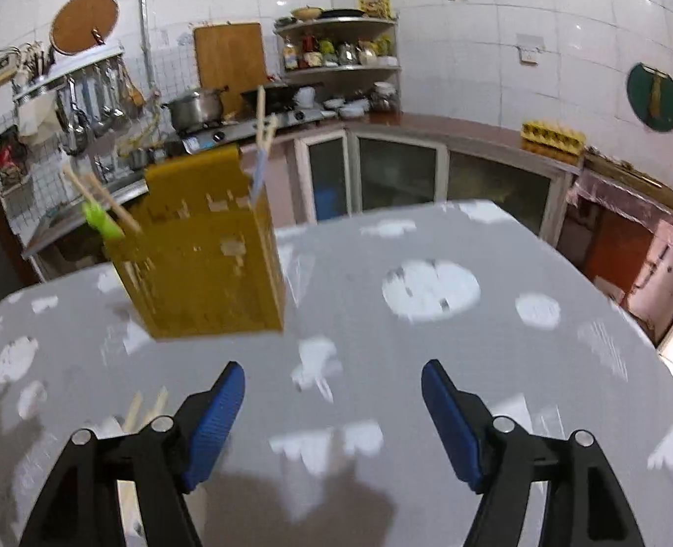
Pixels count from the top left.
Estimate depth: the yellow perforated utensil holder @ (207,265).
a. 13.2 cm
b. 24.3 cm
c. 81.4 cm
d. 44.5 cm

b.

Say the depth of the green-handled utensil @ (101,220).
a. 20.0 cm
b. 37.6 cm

a.

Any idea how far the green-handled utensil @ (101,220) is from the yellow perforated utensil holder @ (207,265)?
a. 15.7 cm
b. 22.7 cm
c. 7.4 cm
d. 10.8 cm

d.

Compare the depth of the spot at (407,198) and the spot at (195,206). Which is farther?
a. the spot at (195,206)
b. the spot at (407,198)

b.

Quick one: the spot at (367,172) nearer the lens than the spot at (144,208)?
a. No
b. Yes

a.

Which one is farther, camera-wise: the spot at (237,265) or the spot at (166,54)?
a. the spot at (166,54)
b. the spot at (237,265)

a.

